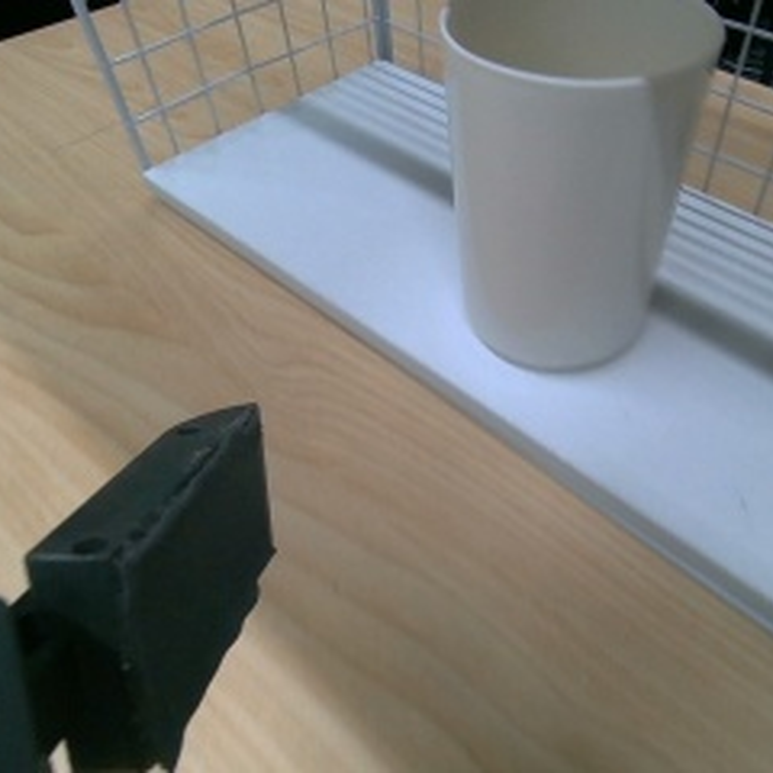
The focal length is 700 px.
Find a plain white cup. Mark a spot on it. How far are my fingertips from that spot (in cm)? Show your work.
Where the fingertips would meet: at (537, 426), depth ≈ 11.2 cm
Plain white cup: at (574, 178), depth ≈ 17.8 cm
Ahead = object depth − fingertip depth = 17.8 − 11.2 = 6.6 cm
Right of the fingertips ≈ 1.5 cm
Down from the fingertips ≈ -5.9 cm
Straight-line distance = √(ahead² + right² + down²) = √(6.6² + 1.5² + (-5.9)²) = 9.0 cm
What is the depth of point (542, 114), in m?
0.164
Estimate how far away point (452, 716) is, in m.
0.183
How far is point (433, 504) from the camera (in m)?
0.224
